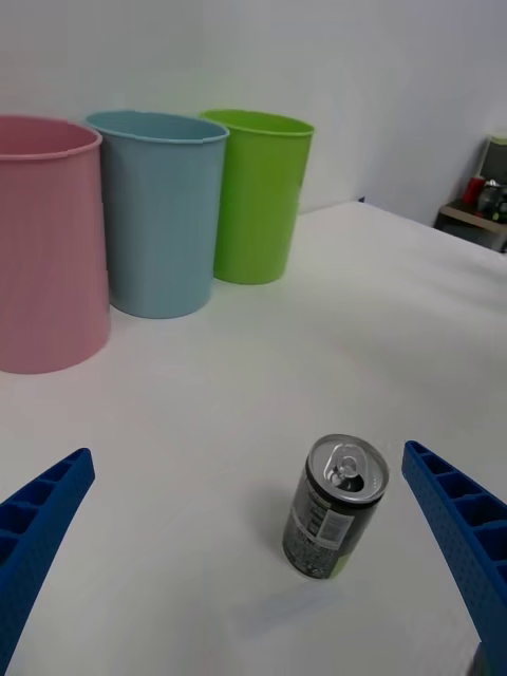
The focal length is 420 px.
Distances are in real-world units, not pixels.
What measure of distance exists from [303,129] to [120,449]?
1.700 feet

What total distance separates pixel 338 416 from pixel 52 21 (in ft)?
1.701

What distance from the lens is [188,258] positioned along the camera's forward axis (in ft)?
1.710

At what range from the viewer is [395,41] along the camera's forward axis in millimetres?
860

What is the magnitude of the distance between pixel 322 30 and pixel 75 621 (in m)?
0.872

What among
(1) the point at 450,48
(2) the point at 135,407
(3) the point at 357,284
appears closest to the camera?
(2) the point at 135,407

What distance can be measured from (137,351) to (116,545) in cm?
23.7

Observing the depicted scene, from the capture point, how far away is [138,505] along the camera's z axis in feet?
1.112

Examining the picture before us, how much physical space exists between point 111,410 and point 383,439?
0.915ft

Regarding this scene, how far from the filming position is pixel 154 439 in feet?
1.292

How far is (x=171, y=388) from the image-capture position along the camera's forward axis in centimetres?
45.2

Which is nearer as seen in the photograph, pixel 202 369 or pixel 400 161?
pixel 202 369

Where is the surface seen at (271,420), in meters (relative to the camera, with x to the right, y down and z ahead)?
(0.021, 0.084, 0.430)

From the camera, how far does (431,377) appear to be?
51.7 cm

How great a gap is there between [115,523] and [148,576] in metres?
0.050

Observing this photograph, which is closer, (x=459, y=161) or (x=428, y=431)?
(x=428, y=431)

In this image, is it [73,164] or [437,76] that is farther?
[437,76]

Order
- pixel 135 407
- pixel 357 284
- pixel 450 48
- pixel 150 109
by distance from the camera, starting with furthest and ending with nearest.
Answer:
pixel 450 48 → pixel 357 284 → pixel 150 109 → pixel 135 407

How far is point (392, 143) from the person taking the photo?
106.2 centimetres

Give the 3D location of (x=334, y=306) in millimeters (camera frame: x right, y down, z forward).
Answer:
(125, -51, 631)

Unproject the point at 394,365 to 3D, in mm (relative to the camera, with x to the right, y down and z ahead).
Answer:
(181, 33, 527)

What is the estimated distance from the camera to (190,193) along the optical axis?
47.0 cm

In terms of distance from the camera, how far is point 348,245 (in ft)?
2.730
